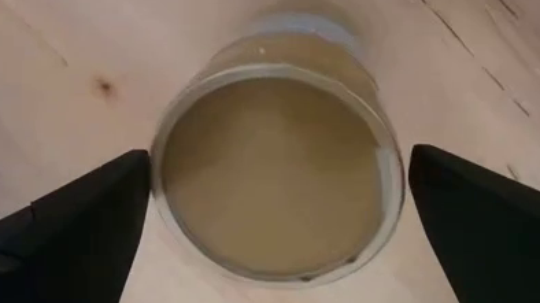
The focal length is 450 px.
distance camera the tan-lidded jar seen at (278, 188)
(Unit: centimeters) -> 10.9 cm
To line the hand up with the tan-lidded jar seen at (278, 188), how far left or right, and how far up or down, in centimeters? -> left: 0.2 cm; down: 0.5 cm
